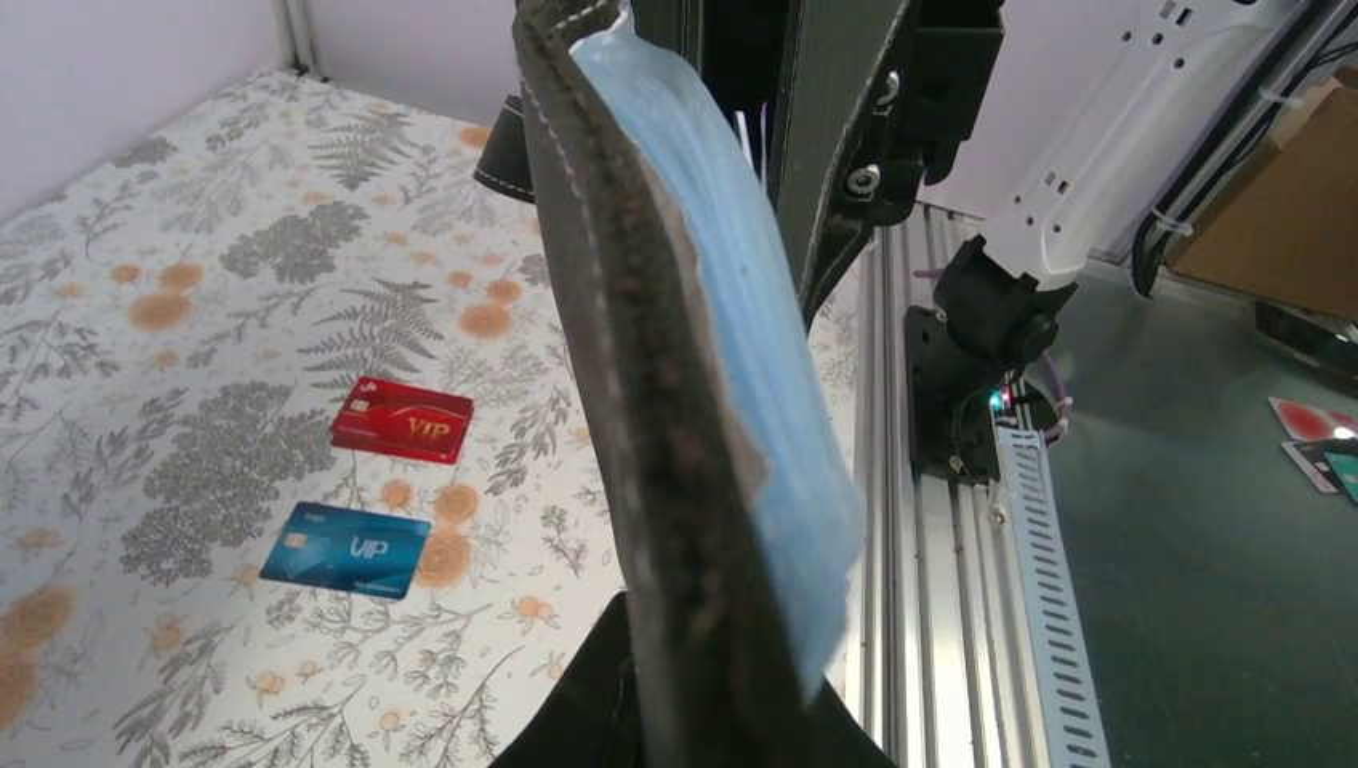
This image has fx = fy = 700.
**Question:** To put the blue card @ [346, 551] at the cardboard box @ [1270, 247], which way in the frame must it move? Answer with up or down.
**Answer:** up

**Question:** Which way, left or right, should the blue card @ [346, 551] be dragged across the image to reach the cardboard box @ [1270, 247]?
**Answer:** right

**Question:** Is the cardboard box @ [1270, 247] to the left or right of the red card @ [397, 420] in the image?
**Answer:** right

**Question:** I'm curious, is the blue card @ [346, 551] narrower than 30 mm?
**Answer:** No.

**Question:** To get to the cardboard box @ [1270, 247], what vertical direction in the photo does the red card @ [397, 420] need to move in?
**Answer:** up

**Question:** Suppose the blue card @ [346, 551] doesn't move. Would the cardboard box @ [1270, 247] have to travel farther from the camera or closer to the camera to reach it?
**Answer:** closer

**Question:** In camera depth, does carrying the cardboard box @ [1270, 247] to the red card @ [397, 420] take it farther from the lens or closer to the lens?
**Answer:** closer

